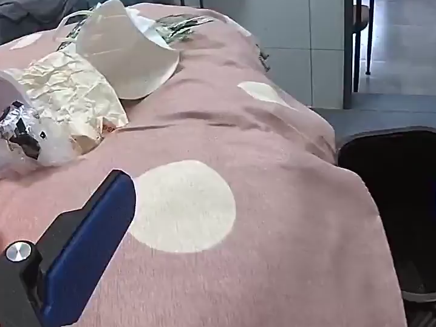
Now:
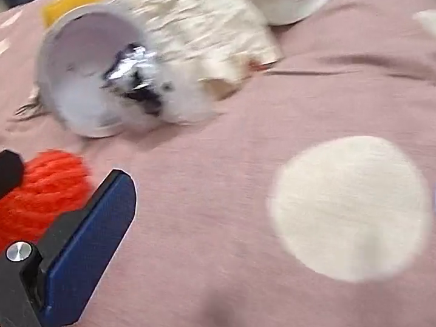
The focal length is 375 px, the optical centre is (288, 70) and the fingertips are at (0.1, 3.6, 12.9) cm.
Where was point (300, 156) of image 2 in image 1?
[141, 177]
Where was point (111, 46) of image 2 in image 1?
out of view
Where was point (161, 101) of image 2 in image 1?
[39, 146]
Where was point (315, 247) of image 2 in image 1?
[151, 232]
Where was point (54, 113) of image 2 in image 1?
out of view
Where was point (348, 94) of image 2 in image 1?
[178, 138]
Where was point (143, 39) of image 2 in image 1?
[24, 101]
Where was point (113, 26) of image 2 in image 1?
[1, 89]
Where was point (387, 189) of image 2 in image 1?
[204, 194]
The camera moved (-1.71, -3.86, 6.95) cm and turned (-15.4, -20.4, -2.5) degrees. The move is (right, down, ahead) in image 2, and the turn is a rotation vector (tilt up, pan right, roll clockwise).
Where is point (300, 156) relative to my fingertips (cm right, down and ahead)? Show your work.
Same point in image 1: (141, 177)
Lens distortion: too large to triangulate
Estimated depth ≈ 17.6 cm
Right of the camera = (x − centre x) × depth ÷ focal length = (300 − 288) × 17.6 ÷ 375 = 0.6 cm
Down from the camera = (y − centre y) × depth ÷ focal length = (156 − 70) × 17.6 ÷ 375 = 4.0 cm
Offset = (right, down, depth) − fingertips = (0.6, 4.0, 17.6) − (0.1, 3.6, 12.9) = (0.5, 0.4, 4.7) cm
Is that point where the fingertips would close? no
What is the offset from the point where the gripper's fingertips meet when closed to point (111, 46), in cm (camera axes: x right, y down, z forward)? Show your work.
Same point in image 1: out of view, so can't triangulate
Estimated depth ≈ 24.3 cm
Right of the camera ≈ -12.5 cm
Down from the camera ≈ -1.7 cm
Offset = (right, down, depth) − fingertips = (-12.5, -1.7, 24.3) − (0.1, 3.6, 12.9) = (-12.6, -5.3, 11.4) cm
Is that point where the fingertips would close? no
